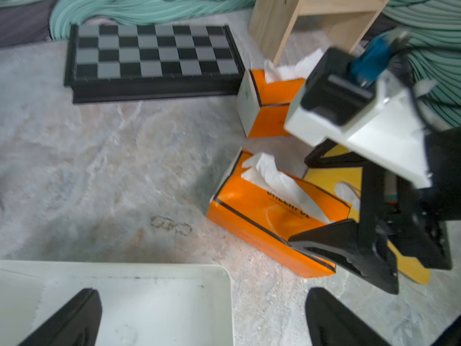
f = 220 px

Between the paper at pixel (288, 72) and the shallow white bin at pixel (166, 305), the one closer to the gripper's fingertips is the shallow white bin.
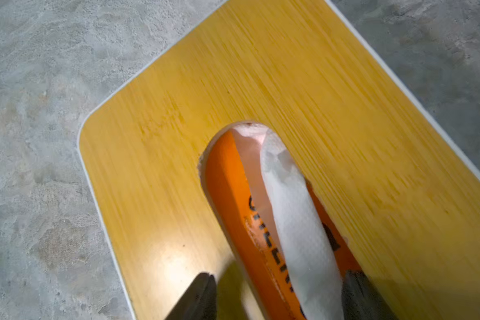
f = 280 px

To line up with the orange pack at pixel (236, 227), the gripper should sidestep left.
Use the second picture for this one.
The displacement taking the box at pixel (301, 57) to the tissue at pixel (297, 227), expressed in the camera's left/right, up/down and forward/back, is 0.3 centimeters to the left, 5.8 centimeters down and 2.0 centimeters back.
